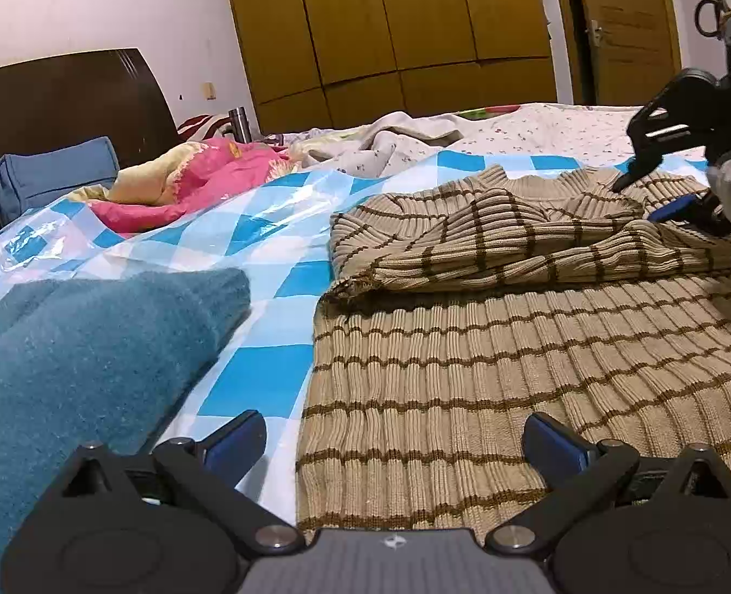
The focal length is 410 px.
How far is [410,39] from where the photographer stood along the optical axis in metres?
1.773

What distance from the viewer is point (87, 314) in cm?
17.6

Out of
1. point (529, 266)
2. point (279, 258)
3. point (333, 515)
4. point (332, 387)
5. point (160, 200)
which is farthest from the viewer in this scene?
point (160, 200)

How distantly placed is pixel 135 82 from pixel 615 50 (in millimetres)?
2623

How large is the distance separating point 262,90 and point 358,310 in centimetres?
222.8

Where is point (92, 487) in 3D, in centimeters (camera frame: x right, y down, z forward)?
(-6.7, 4.4, 7.3)

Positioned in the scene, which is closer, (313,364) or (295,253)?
(313,364)

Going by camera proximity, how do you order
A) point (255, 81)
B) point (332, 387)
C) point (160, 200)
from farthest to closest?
point (255, 81) → point (160, 200) → point (332, 387)

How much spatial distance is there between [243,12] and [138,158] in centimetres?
140.7

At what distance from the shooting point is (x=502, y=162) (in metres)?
0.440

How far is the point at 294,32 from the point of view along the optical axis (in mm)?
1828

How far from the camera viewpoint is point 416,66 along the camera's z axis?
184.4cm

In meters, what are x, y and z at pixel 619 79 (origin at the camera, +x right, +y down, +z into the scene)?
(1.601, -1.452, 1.957)

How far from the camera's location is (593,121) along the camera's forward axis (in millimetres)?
727

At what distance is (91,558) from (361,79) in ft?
7.299

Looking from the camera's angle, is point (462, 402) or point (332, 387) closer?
point (462, 402)

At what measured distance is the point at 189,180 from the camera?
695 mm

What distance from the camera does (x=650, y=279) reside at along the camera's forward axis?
196mm

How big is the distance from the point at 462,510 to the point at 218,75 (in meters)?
2.180

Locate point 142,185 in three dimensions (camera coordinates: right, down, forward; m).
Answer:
(-0.413, -0.210, 0.647)

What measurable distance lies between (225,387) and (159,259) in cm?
25.0

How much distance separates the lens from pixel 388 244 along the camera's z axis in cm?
29.2

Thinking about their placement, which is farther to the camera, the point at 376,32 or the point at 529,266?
the point at 376,32
